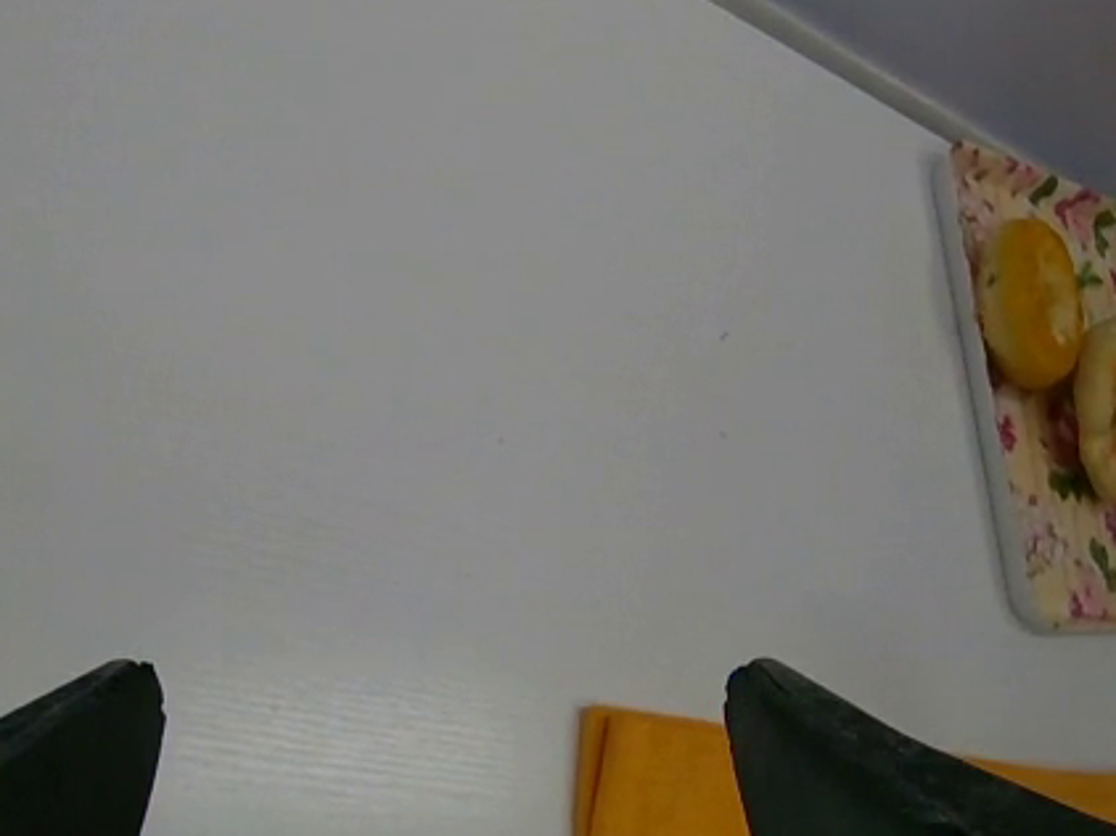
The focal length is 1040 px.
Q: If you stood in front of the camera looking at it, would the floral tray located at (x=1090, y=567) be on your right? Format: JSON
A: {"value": "no"}
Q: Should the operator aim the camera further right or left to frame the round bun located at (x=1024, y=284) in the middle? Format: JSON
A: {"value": "right"}
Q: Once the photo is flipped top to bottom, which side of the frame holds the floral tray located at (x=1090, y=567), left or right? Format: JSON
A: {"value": "right"}
